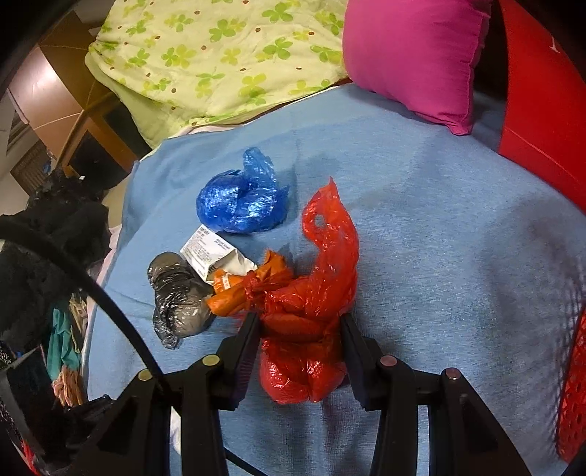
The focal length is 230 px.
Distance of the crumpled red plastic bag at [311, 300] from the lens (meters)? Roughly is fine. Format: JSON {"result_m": 0.11}
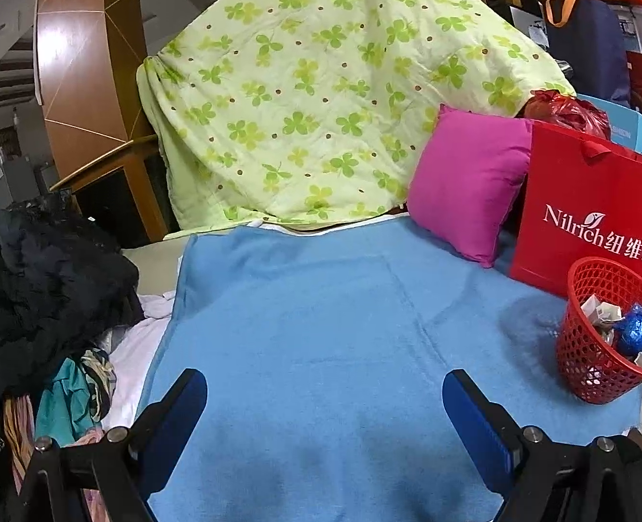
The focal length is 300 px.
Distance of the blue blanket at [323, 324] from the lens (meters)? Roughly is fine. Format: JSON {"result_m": 0.54}
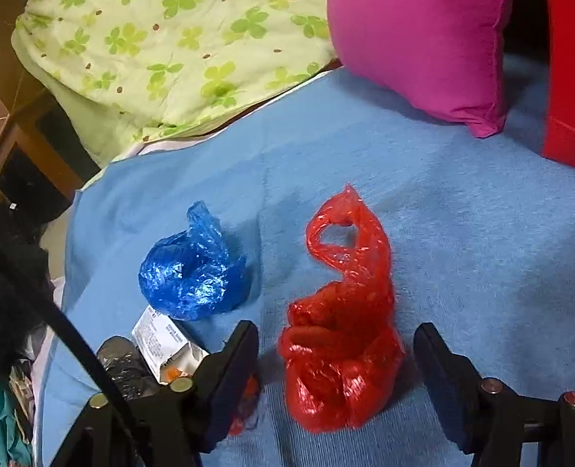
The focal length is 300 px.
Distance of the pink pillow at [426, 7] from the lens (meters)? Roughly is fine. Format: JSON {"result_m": 0.18}
